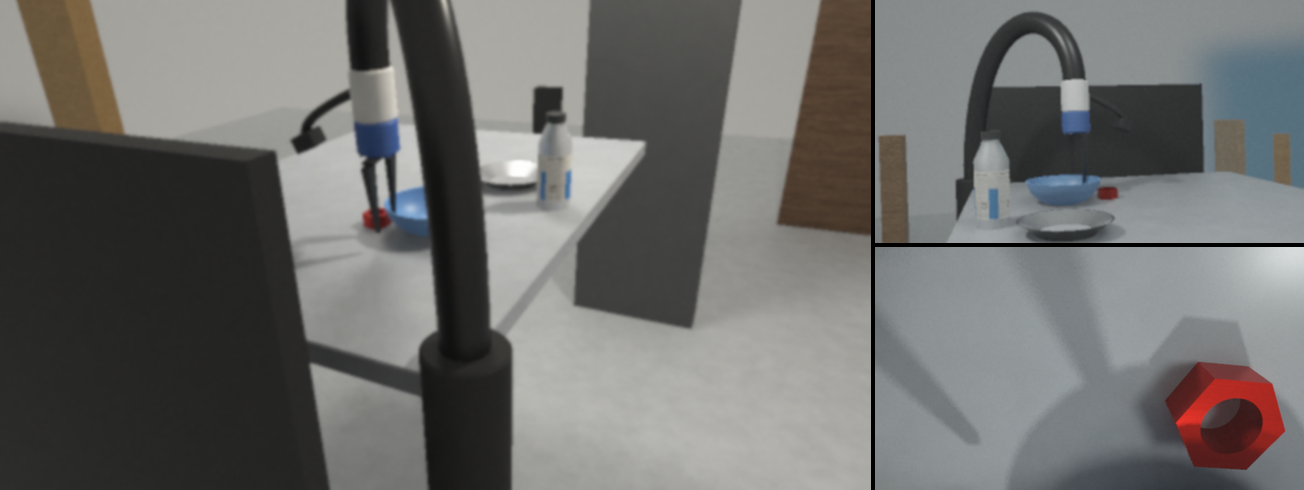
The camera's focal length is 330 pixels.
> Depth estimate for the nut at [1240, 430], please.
139 millimetres.
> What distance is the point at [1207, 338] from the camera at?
136 millimetres.
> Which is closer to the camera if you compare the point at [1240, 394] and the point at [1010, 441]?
The point at [1240, 394].
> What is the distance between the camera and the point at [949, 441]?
151 millimetres.
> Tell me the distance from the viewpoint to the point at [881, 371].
140 millimetres.
